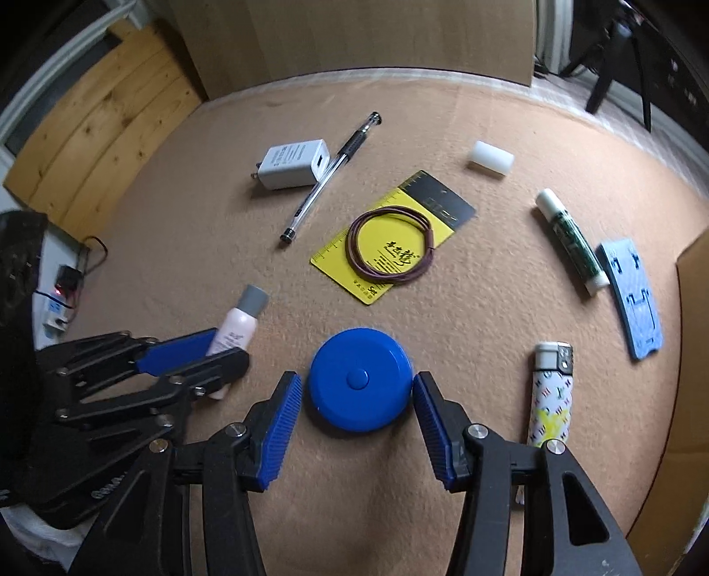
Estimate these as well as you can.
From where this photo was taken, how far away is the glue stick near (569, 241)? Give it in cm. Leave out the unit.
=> 11.9
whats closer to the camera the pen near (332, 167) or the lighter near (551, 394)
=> lighter
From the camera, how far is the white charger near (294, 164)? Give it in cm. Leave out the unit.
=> 17.3
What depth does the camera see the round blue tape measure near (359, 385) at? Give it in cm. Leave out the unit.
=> 11.9
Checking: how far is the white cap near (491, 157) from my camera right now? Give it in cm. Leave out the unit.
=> 15.1
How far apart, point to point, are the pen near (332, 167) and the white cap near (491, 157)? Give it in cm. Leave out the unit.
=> 11.6
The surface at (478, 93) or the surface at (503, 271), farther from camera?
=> surface at (478, 93)
